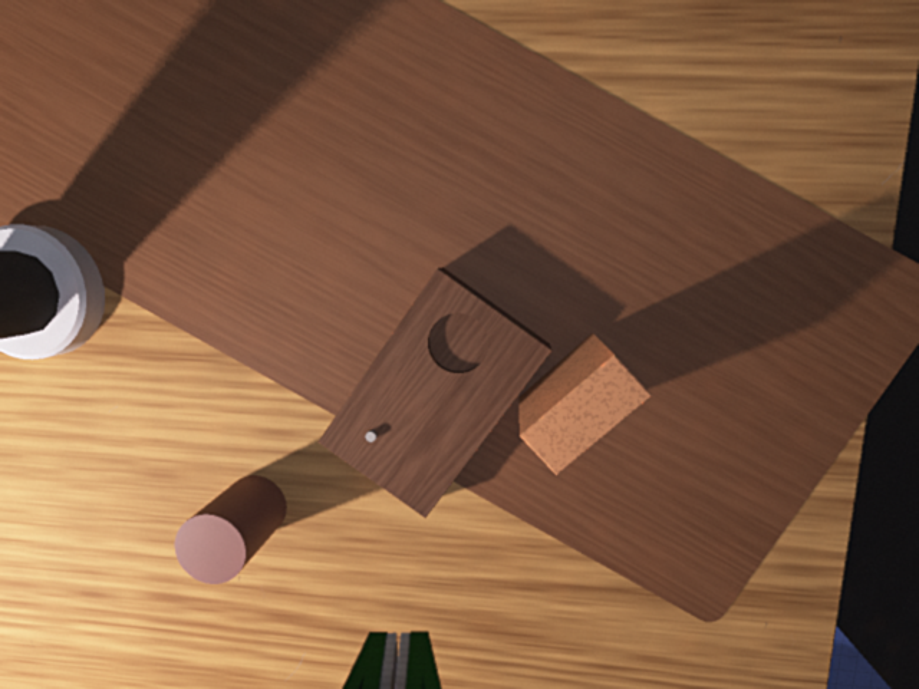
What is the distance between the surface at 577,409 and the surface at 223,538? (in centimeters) 22.6 cm
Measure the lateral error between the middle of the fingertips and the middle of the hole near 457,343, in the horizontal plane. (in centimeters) 3.7 cm
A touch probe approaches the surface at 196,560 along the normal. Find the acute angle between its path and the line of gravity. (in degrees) 0 deg
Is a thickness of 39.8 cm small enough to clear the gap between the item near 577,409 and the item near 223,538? no
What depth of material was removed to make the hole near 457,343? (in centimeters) 0.7 cm
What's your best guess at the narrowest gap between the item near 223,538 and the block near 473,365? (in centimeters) 5.9 cm
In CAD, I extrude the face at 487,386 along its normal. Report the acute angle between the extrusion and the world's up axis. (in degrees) 0 deg
